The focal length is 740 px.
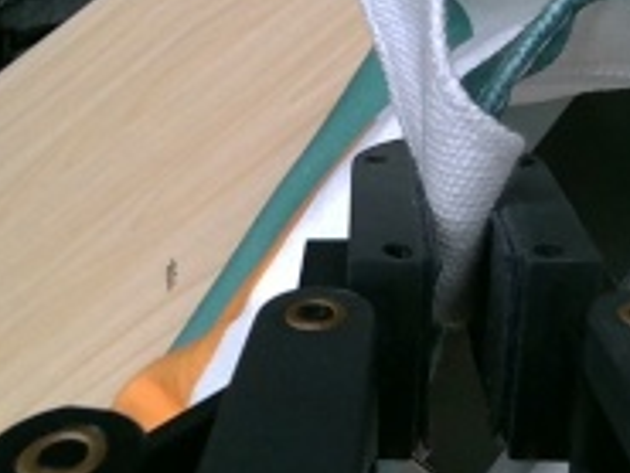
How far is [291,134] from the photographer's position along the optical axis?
0.352m

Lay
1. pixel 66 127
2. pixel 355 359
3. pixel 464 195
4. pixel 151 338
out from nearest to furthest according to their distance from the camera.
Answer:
pixel 355 359 → pixel 464 195 → pixel 151 338 → pixel 66 127

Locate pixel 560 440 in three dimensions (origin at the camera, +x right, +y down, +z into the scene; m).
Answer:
(0.029, 0.024, 0.084)

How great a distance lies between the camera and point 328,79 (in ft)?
1.171

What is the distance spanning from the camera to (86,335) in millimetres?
353

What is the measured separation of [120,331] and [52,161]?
12.5 centimetres

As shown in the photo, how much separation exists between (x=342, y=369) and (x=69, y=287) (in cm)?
32.6

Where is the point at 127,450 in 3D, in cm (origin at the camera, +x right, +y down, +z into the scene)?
(-1.5, 1.8, 6.4)

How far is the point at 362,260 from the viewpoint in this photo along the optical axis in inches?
3.36

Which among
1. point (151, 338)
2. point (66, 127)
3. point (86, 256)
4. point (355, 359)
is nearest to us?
point (355, 359)

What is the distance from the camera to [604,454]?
0.073 meters

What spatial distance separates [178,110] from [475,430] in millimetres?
255

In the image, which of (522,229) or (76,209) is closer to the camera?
(522,229)

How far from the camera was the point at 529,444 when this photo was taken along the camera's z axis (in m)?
0.086

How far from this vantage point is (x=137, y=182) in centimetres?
38.3

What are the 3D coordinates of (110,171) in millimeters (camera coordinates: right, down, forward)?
(-105, -34, 394)

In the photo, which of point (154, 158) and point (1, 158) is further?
point (1, 158)

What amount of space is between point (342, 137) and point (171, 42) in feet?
0.625

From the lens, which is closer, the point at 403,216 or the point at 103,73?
the point at 403,216

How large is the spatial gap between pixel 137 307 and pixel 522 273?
0.286m

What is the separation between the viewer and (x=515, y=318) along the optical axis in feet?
0.274

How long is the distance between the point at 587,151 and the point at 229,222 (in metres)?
0.178

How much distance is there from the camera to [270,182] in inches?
13.54
